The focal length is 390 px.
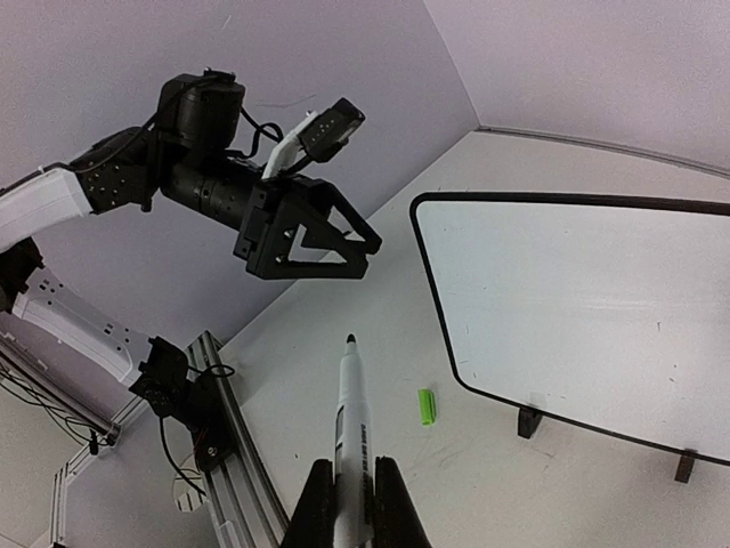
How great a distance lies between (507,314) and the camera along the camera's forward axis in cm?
29.1

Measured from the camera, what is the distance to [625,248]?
19.4cm

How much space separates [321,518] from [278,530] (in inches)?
15.32

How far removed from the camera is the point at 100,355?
16.95 inches

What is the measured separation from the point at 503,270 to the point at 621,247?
0.300ft

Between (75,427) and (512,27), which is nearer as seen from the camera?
(512,27)

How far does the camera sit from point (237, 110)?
0.30 m

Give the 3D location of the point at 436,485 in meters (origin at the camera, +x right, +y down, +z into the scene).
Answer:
(0.077, 0.205, 0.340)

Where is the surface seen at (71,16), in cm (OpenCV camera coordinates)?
(-44.8, -40.4, 40.8)

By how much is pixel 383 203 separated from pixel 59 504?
99.7cm

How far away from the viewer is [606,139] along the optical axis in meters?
0.57

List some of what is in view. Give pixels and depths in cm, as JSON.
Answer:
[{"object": "marker", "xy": [351, 410], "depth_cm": 11.1}]

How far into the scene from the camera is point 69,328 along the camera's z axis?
401 millimetres

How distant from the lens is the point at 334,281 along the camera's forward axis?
26.45 inches

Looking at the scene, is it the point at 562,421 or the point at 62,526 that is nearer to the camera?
the point at 562,421

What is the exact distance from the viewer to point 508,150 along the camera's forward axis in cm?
68.8

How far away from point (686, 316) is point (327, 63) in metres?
0.67

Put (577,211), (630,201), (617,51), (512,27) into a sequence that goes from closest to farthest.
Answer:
(630,201) → (577,211) → (617,51) → (512,27)
